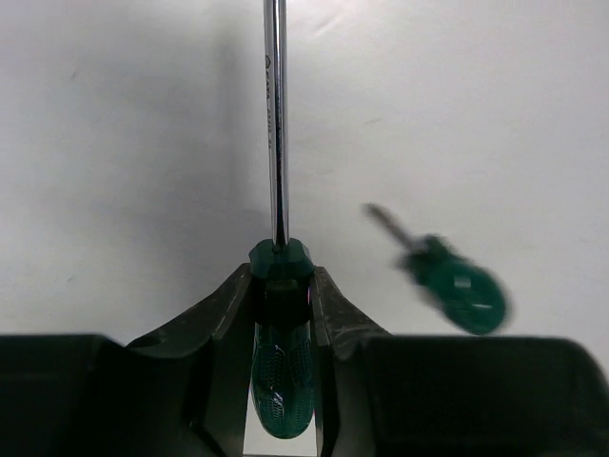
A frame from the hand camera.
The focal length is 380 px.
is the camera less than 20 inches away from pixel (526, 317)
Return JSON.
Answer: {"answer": true}
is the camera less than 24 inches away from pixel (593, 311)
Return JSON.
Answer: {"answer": true}
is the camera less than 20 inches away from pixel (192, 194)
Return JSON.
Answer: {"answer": true}
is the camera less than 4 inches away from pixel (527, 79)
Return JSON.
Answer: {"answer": false}
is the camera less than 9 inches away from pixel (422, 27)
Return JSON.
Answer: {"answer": true}
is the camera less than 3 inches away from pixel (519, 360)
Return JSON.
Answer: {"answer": true}
